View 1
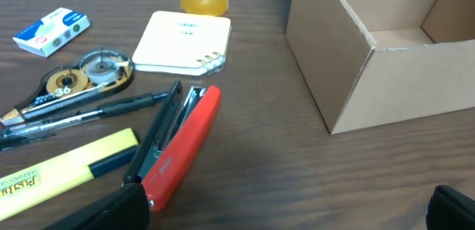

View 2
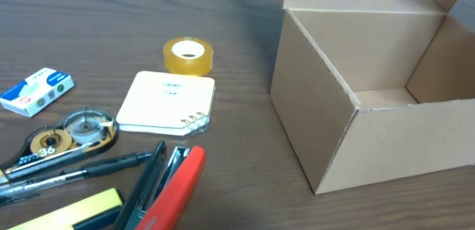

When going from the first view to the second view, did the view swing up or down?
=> up
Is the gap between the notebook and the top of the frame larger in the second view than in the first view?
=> yes
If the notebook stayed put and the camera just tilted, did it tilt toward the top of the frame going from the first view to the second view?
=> yes
